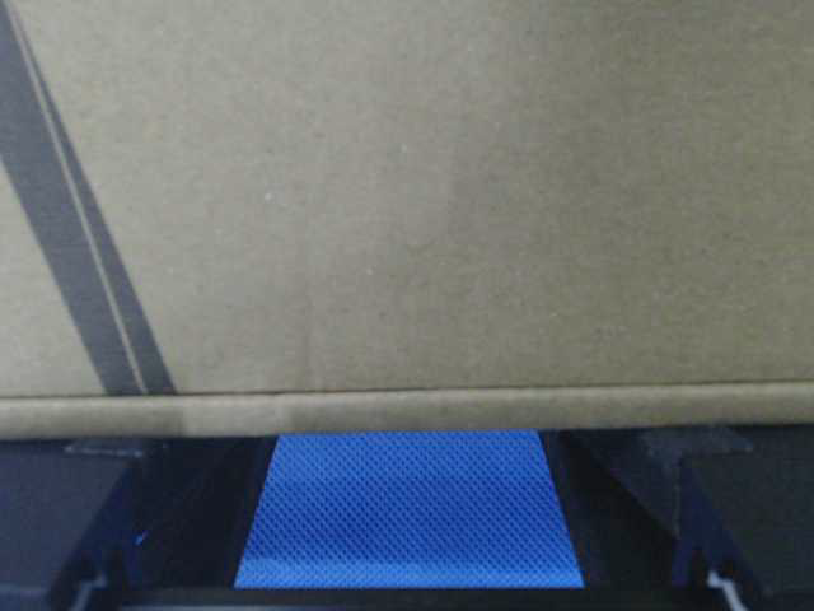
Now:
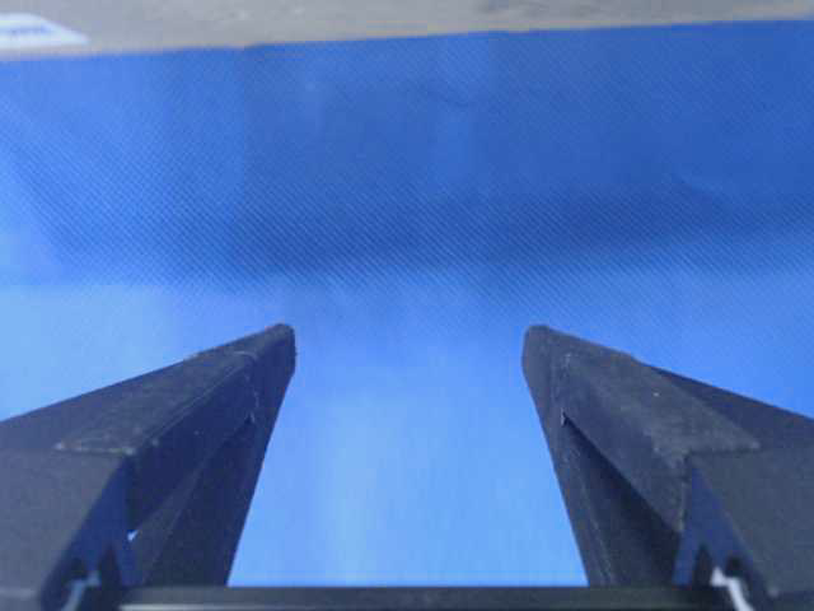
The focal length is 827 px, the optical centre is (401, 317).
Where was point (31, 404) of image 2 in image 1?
out of view
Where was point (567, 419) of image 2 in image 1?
on the gripper
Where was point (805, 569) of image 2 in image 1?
on the gripper
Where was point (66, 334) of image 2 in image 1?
out of view
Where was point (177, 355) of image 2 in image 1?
out of view
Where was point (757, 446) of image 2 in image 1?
on the gripper
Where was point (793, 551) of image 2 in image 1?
on the gripper
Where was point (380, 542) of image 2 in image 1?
out of view
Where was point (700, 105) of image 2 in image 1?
hidden
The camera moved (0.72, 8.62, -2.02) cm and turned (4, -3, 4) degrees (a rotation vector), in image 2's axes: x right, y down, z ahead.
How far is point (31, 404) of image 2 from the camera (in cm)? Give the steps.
In image 1: out of view, so can't triangulate
Estimated depth ≈ 21.8 cm
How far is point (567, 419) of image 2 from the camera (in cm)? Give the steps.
In image 1: it moves with the camera, so can't triangulate
Estimated depth ≈ 13.8 cm
